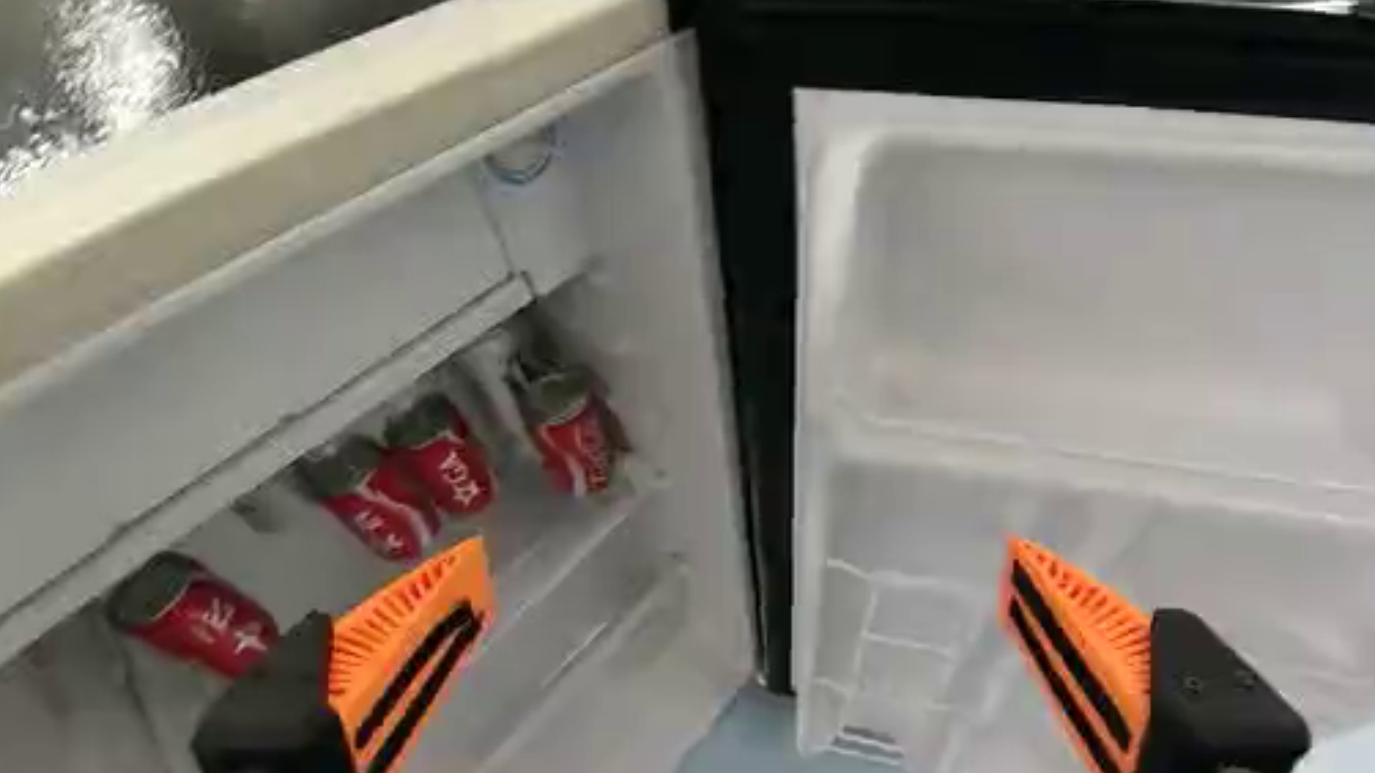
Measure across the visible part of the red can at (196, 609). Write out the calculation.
True span ~ 5.5 cm
Edges: (173, 653), (214, 576)
Apparent span = sqrt((214 - 173)**2 + (653 - 576)**2) = 87 px
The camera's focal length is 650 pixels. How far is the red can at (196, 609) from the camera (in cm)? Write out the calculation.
Depth = focal length * true span / apparent span = 650 * 5.5 / 87 = 41.1 cm
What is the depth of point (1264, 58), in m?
0.19
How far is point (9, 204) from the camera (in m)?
0.15
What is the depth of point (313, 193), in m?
0.18
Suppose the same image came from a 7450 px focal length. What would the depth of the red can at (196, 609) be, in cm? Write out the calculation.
Depth = focal length * true span / apparent span = 7450 * 5.5 / 87 = 471.0 cm
